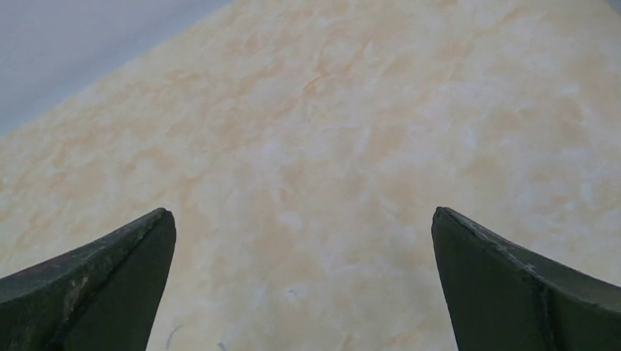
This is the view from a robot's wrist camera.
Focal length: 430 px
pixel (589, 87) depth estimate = 30.0 cm
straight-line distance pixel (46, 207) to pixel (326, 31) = 35.3 cm
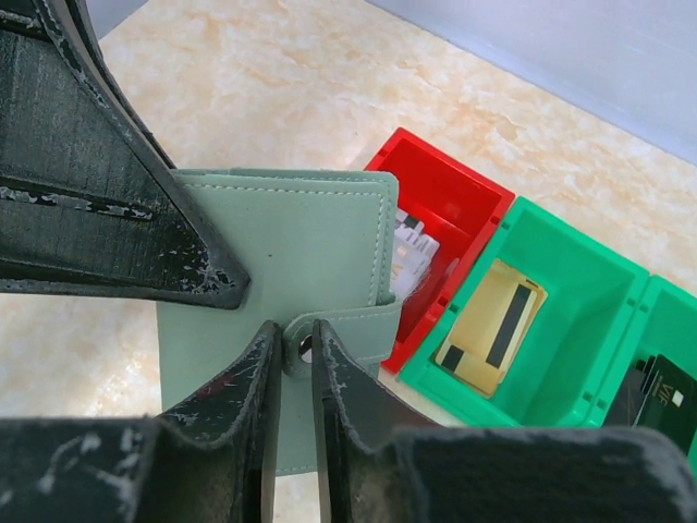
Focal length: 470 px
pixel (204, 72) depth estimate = 53.9 cm
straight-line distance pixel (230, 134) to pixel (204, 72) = 9.7 cm
